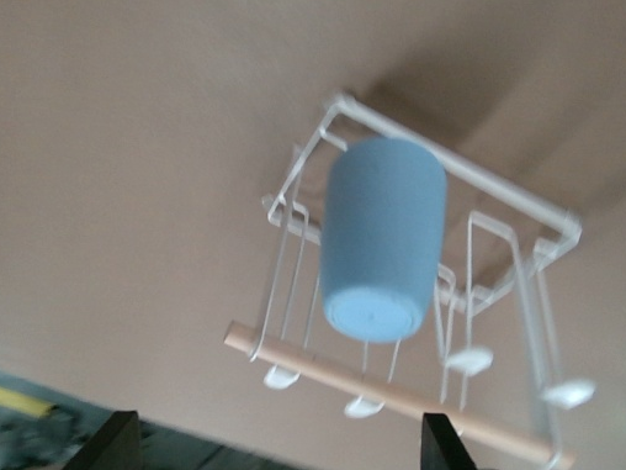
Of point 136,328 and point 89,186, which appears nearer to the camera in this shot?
point 89,186

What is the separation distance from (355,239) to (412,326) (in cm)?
5.4

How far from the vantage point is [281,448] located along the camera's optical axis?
871 mm

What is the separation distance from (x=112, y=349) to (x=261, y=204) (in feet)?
1.312

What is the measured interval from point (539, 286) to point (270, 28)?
32.9 cm

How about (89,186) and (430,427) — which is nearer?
(430,427)

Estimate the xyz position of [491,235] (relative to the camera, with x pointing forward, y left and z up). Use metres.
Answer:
(0.416, -0.155, 0.000)

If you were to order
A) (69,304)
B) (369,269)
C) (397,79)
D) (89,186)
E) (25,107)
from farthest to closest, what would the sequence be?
(69,304) > (89,186) > (25,107) > (397,79) > (369,269)

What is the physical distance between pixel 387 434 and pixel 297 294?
14.79 inches

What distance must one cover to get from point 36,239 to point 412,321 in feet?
1.471

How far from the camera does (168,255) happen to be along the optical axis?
50.2 cm

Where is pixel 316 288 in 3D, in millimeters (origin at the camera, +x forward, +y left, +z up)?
(502, -3, -56)

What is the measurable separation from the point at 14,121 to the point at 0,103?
17 millimetres

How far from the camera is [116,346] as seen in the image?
2.194 feet

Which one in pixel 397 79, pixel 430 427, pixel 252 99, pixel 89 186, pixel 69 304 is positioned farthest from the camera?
pixel 69 304

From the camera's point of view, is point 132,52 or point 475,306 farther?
point 475,306

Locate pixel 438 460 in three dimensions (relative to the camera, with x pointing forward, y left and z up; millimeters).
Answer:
(125, -34, -61)

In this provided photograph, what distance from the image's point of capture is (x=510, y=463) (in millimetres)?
767

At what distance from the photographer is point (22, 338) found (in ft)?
2.288

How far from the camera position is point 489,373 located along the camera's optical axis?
577 mm

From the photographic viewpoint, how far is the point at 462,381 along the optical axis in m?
0.600

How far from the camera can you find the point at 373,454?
2.702 feet

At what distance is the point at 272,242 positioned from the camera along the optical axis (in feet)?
1.521
